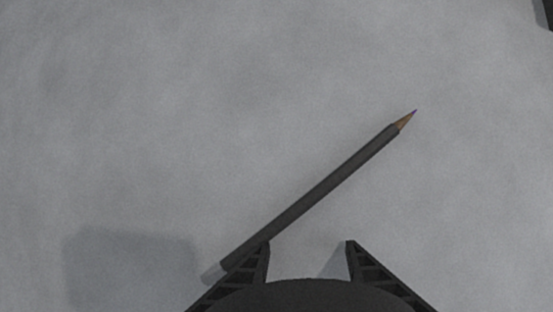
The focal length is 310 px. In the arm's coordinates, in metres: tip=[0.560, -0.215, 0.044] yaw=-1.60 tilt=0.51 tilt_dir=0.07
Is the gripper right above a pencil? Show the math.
Pencil: at (307, 200)
Spot straight below the gripper: (308, 246)
Offset right in the image ≈ 0.001 m
Offset up in the image ≈ 0.023 m
Image right, in the arm's axes = (cos(yaw), sin(yaw)) = (cos(-1.60), sin(-1.60)) = (-0.029, -1.000)
Image up, in the arm's axes = (-sin(yaw), cos(yaw)) = (1.000, -0.029)
Move = offset right × image right + offset up × image up = 0.001 × (-0.029, -1.000) + 0.023 × (1.000, -0.029) = (0.023, -0.002) m
New position = tip + move = (0.560, -0.215) + (0.023, -0.002) = (0.583, -0.217) m
Distance to move = √(0.023² + (-0.002)²) = 0.023 m
Lined up (within 0.02 m)? 0.023 ≥ 0.02, so no
